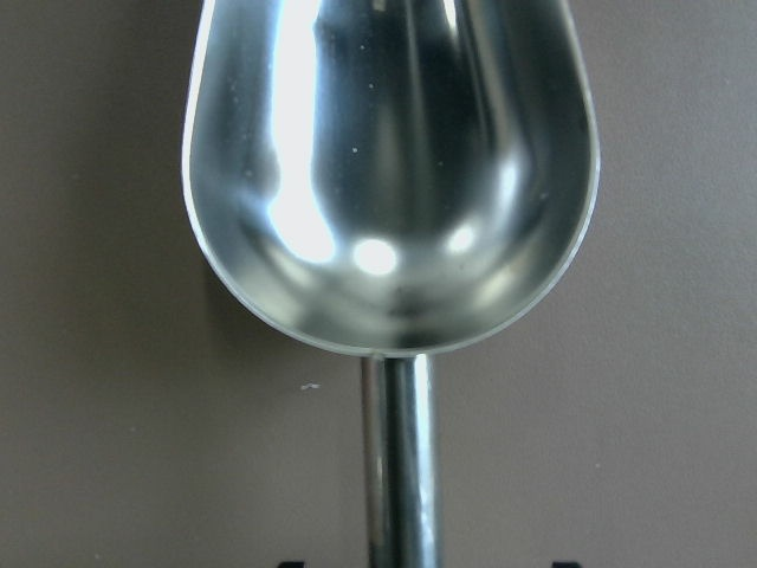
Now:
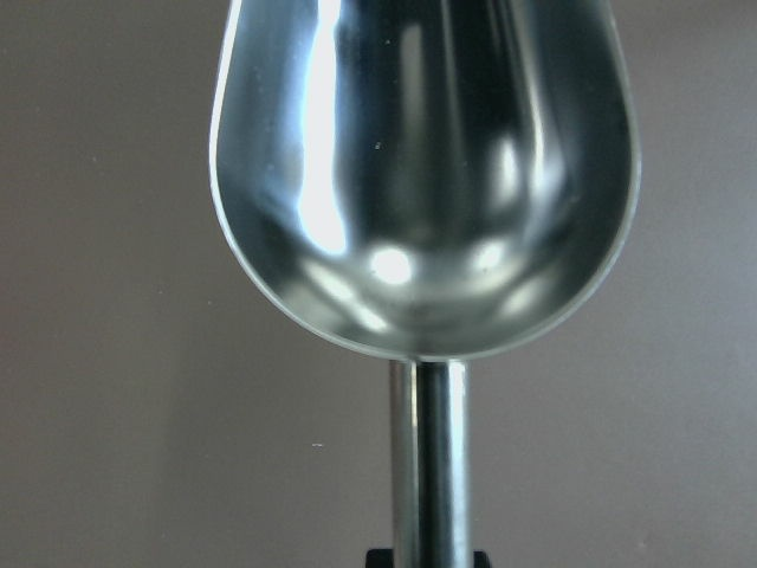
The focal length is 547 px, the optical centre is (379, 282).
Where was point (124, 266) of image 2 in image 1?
out of view
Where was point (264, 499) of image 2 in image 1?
[219, 494]
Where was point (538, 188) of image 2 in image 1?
moved
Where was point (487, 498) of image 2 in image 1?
[569, 452]
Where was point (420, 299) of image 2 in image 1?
moved
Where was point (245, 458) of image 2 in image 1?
[178, 437]
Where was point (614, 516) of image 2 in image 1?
out of view
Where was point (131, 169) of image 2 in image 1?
out of view
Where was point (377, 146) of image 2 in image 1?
moved
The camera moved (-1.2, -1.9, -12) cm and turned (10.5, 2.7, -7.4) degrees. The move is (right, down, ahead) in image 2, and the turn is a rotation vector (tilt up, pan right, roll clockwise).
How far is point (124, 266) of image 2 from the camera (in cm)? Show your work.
Match in image 1: out of view, so can't triangulate
Depth ≈ 29.1 cm
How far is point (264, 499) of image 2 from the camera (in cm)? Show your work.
Match in image 1: (219, 494)
Lens distortion: small
Corrected for the turn = (219, 494) rotated by (-10.5, -2.7, 7.4) degrees = (138, 597)
Shift in x = 138 - 264 = -126 px
Pixels from centre = 138 - 379 = -241 px
Depth = (focal length · move right - pixels from centre · move ahead) / shift = (547 · (-1.2) - (-241) · (-12)) / (-126) = (-656.4 - 2892) / (-126) = -3548.4 / (-126) = 28.2 cm
